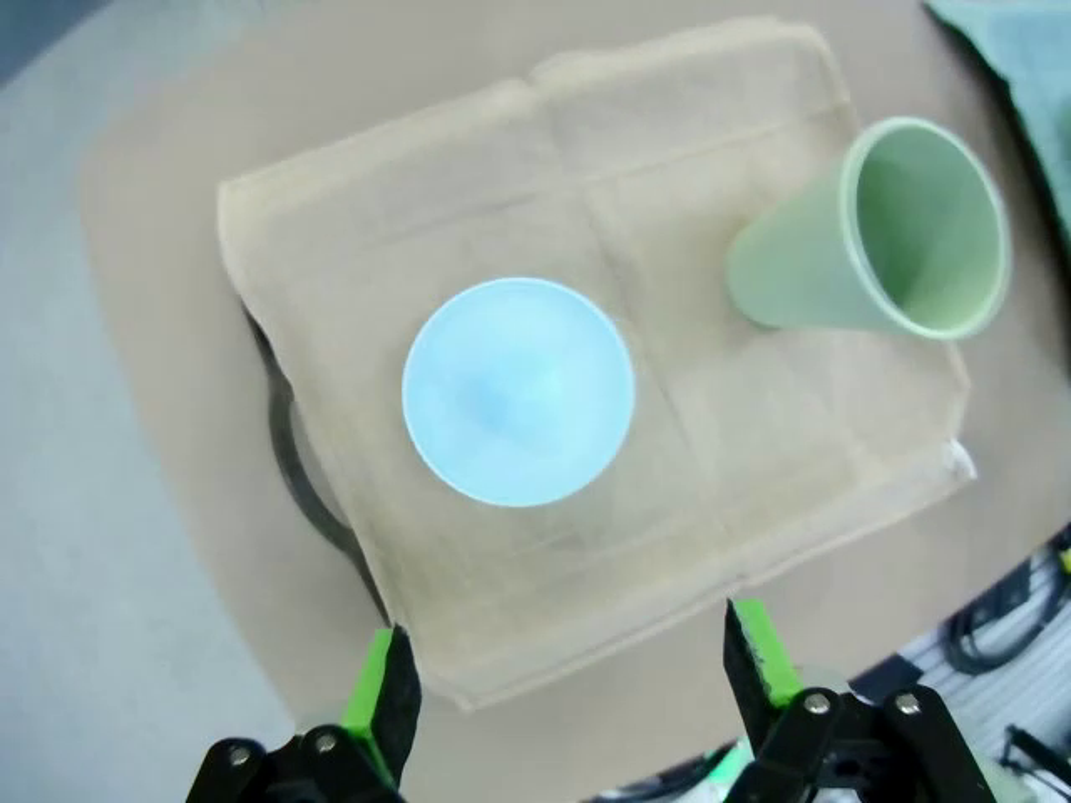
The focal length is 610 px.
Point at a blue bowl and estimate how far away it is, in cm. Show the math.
Position in the image: (517, 392)
Edge pixels: (518, 278), (518, 506)
Size in the image = 506 - 278 = 228 px
Physical size ≈ 12.2 cm
Depth = focal length × physical size / size in the image = 610 × 12.2 / 228 = 32.6 cm
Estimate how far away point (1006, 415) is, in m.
0.419
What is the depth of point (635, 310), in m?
0.343
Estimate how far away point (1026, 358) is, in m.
0.417
